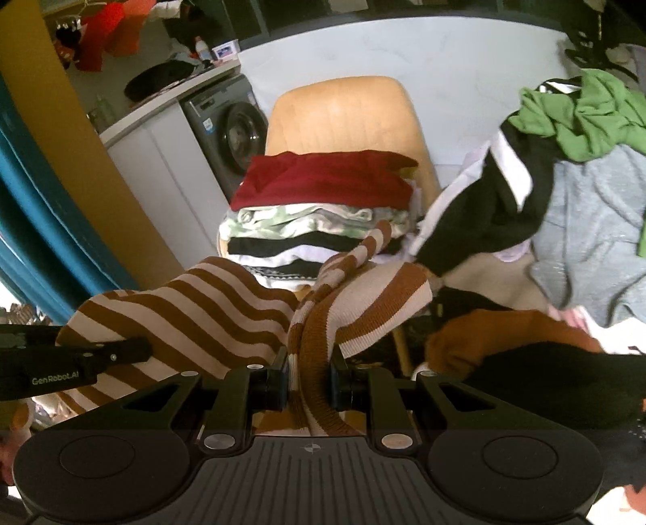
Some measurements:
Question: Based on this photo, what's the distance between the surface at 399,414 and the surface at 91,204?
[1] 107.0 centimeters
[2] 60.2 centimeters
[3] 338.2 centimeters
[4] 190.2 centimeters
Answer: [1]

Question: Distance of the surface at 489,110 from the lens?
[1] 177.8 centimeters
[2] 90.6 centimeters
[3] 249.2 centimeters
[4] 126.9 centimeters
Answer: [4]

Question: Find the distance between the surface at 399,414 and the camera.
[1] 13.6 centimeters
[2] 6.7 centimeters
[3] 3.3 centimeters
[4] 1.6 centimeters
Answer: [2]

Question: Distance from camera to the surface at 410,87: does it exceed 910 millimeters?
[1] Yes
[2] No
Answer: [1]

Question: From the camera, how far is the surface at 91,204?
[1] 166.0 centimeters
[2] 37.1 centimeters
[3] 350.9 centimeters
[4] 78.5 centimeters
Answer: [4]

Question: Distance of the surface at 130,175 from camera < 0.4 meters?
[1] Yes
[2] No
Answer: [2]

